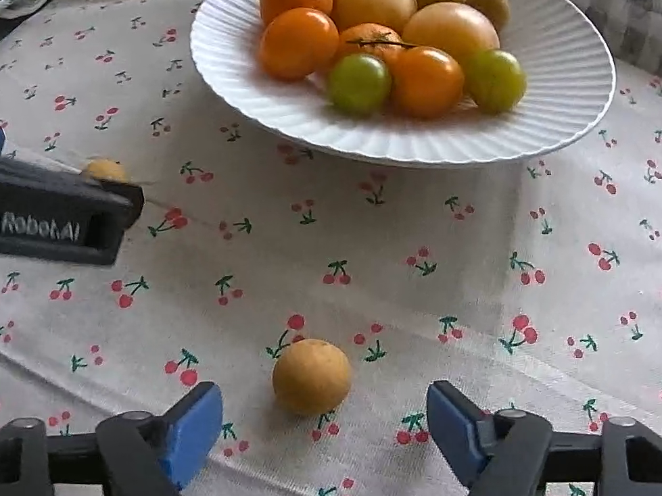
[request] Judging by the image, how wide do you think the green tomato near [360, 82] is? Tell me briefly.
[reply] Just about 26 mm.
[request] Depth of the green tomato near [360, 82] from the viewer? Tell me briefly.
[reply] 198 mm from the camera.
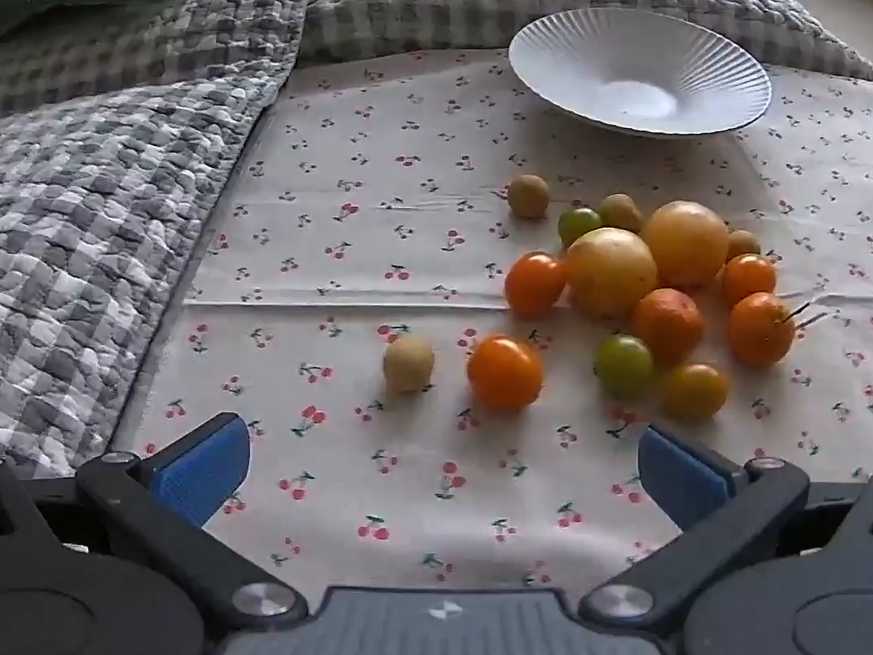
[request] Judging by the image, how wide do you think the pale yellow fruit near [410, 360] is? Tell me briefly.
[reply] Just about 24 mm.
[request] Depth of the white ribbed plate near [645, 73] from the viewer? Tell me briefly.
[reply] 452 mm from the camera.
